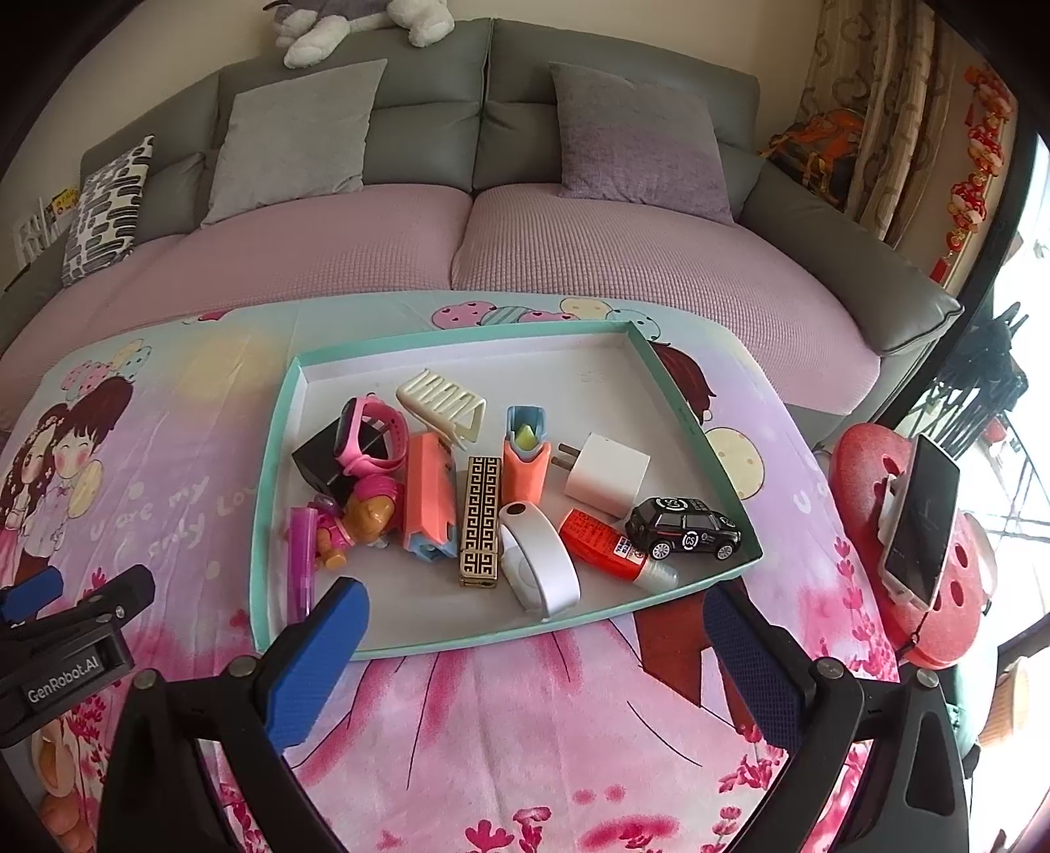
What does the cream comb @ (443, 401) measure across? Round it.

Approximately 3 centimeters.

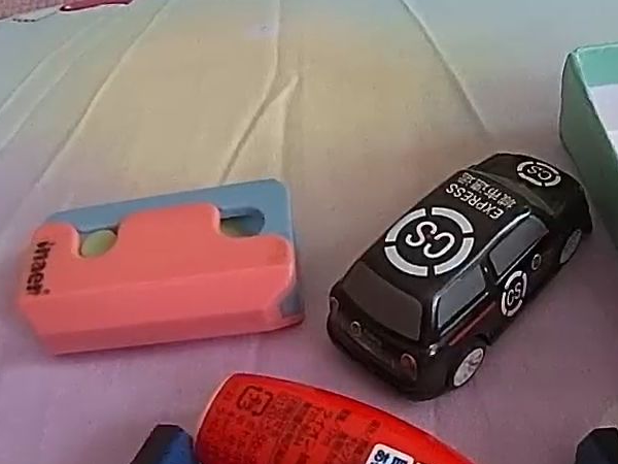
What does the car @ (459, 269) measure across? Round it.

Approximately 3 centimeters.

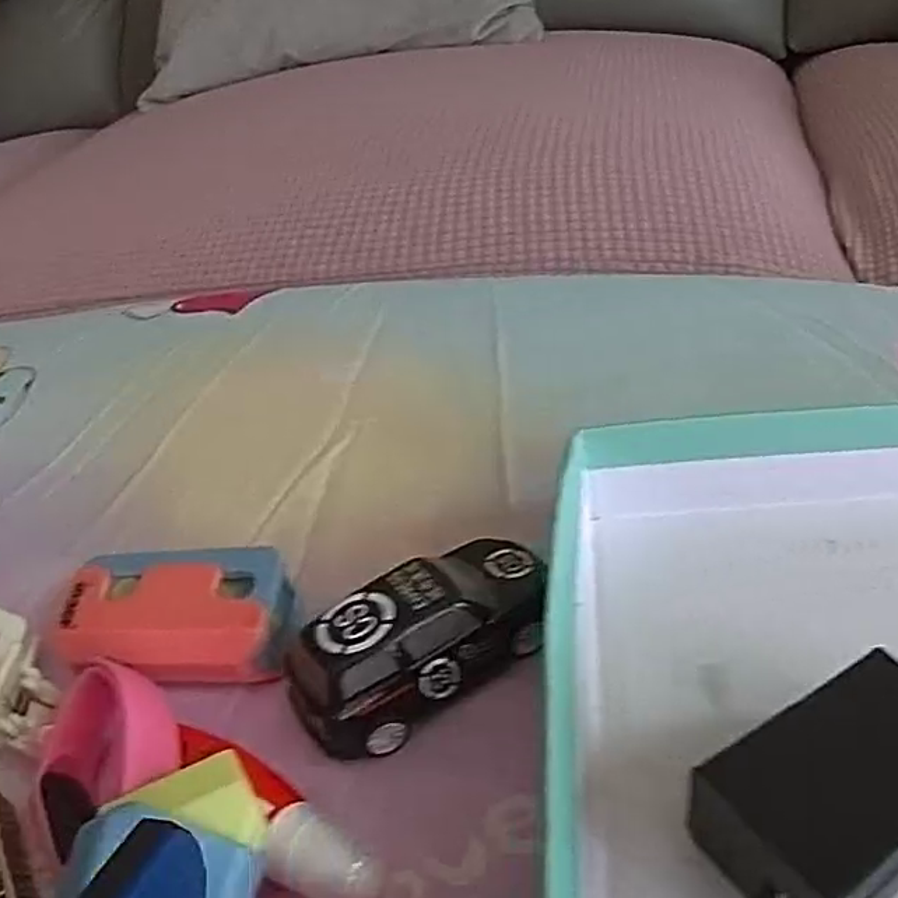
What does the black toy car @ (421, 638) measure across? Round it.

Approximately 3 centimeters.

